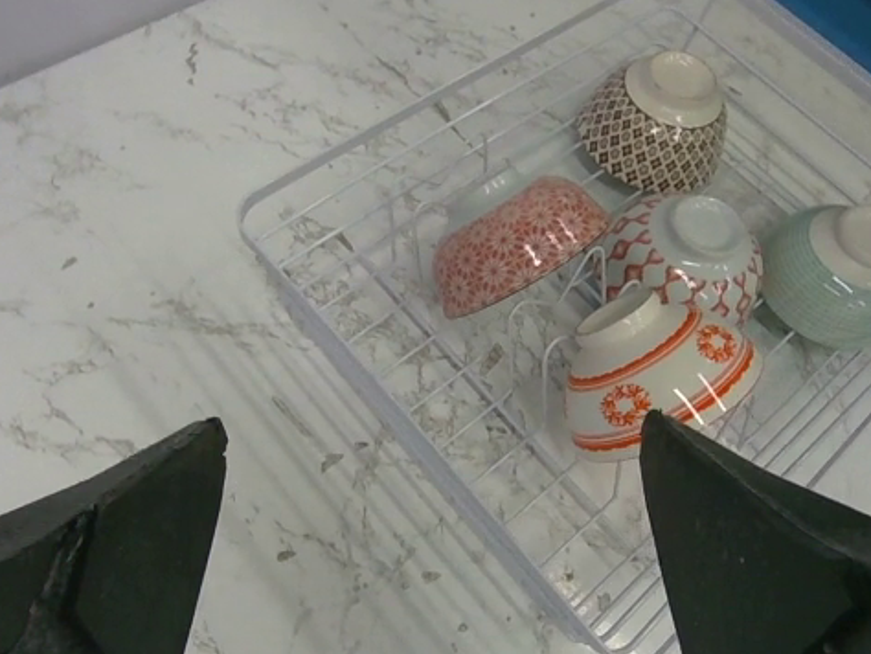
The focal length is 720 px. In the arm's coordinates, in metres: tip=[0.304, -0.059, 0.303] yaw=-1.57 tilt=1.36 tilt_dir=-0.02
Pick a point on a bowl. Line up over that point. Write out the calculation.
Bowl: at (651, 125)
Going straight down, the gripper lands at: (399, 616)
Error right in the image ≈ 0.173 m
Error up in the image ≈ 0.323 m
Image right, in the arm's axes = (cos(yaw), sin(yaw)) = (cos(-1.57), sin(-1.57)) = (0.001, -1.000)
Image up, in the arm's axes = (-sin(yaw), cos(yaw)) = (1.000, 0.001)
Move = error right × image right + error up × image up = 0.173 × (0.001, -1.000) + 0.323 × (1.000, 0.001) = (0.323, -0.173) m
New position = tip + move = (0.304, -0.059) + (0.323, -0.173) = (0.627, -0.232) m
Length of the move = √(0.323² + (-0.173)²) = 0.366 m
Lined up before moving (within 0.02 m)? 0.366 ≥ 0.02, so no
